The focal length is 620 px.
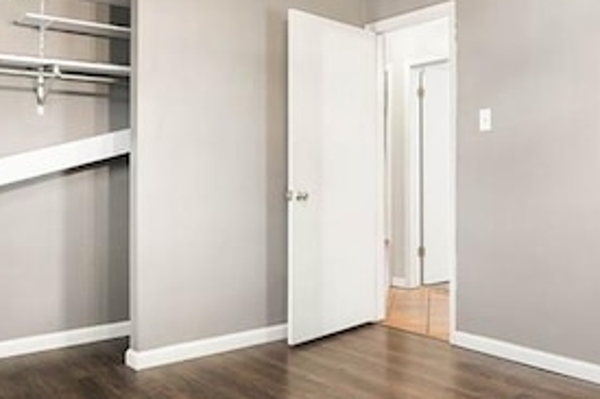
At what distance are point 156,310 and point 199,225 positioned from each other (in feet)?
1.79

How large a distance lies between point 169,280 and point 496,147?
2.07 m

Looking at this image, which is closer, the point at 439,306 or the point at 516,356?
the point at 516,356

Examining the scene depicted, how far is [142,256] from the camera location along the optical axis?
12.3ft

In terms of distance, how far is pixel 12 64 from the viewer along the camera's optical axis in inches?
153

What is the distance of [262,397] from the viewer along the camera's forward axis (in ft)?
10.2

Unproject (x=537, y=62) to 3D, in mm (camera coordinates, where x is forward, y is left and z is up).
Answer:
(3249, -1332, 772)

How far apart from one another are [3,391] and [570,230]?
299cm

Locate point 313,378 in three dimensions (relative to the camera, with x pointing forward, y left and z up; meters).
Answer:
(3.34, -0.09, -0.94)

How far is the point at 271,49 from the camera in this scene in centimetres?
418

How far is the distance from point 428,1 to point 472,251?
1.68 m

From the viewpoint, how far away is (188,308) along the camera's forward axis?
3889 millimetres

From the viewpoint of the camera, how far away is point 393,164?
5.99 meters

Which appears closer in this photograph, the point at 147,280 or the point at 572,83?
the point at 572,83

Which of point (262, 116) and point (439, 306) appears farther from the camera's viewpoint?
point (439, 306)

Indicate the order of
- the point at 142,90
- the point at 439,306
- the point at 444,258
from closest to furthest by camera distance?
1. the point at 142,90
2. the point at 439,306
3. the point at 444,258

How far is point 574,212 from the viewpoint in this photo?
306 cm

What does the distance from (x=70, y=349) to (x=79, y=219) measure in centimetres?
81

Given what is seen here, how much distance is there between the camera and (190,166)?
3907mm

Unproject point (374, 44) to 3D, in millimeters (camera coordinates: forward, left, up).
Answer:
(4383, -550, 1112)

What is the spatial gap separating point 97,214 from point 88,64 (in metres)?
0.97

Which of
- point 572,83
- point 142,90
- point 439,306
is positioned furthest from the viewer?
point 439,306

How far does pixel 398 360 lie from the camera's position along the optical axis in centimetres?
354
